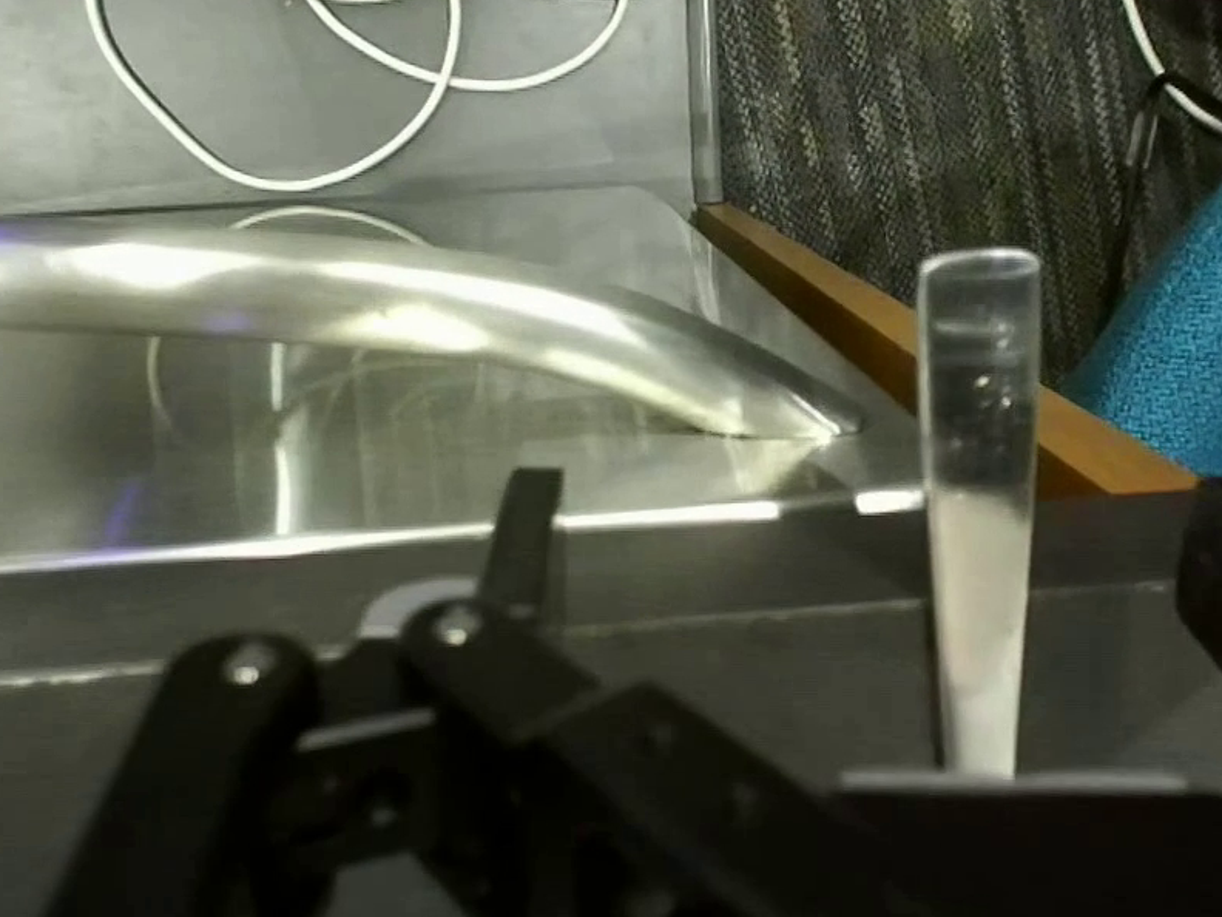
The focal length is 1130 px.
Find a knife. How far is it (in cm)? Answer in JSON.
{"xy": [982, 561], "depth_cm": 17.0}
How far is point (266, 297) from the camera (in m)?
0.239
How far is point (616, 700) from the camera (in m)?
0.095
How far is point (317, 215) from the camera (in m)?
0.956
